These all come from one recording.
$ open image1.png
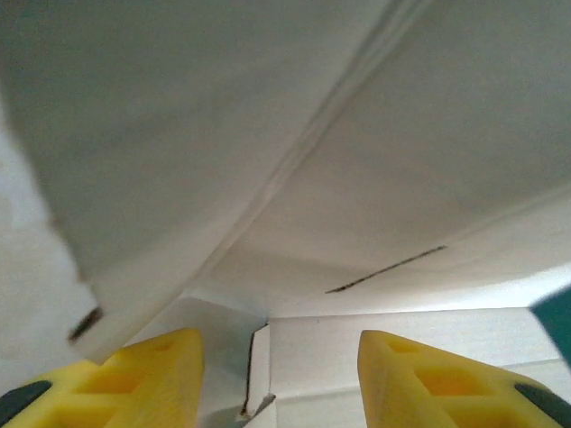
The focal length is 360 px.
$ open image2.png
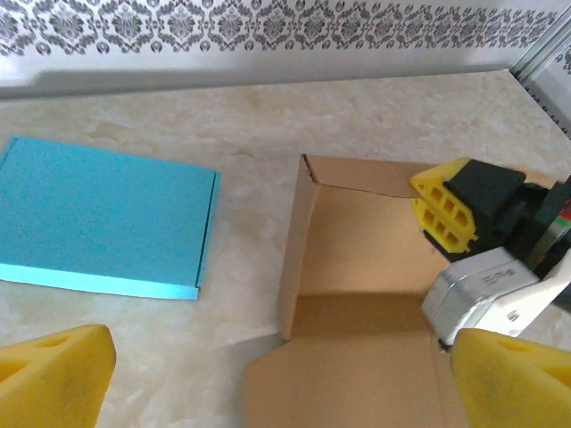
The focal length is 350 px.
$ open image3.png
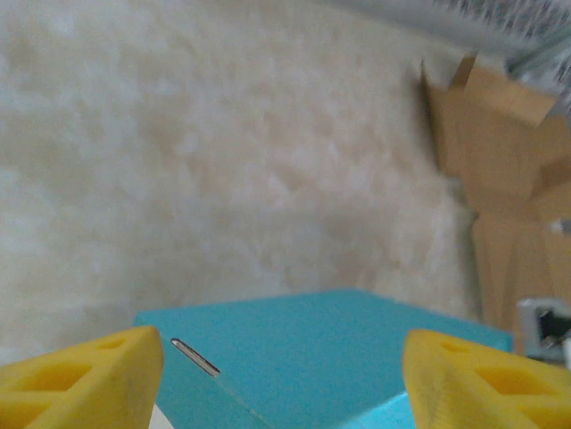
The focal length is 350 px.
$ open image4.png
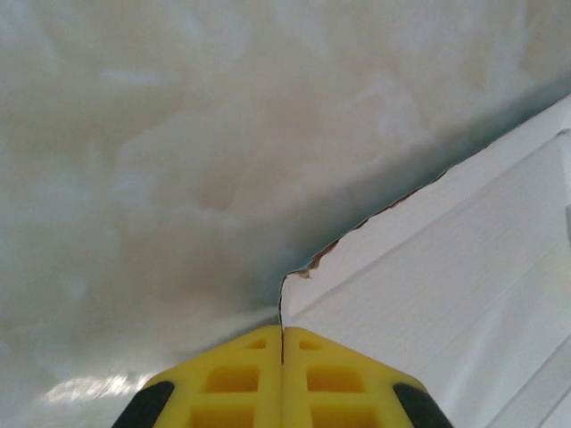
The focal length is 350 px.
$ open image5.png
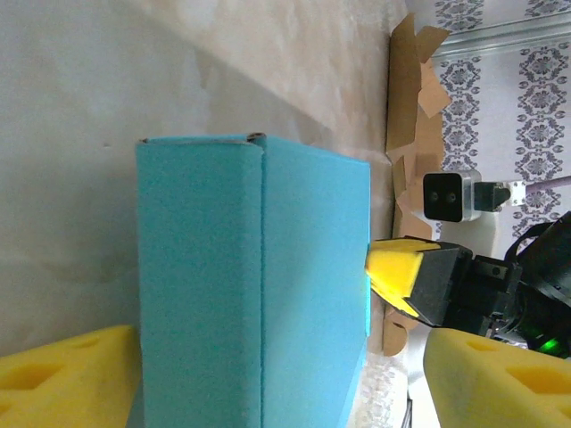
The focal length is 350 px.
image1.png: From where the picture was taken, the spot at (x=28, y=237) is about 110 mm away.
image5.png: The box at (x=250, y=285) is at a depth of 75 mm.
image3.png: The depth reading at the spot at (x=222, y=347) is 175 mm.
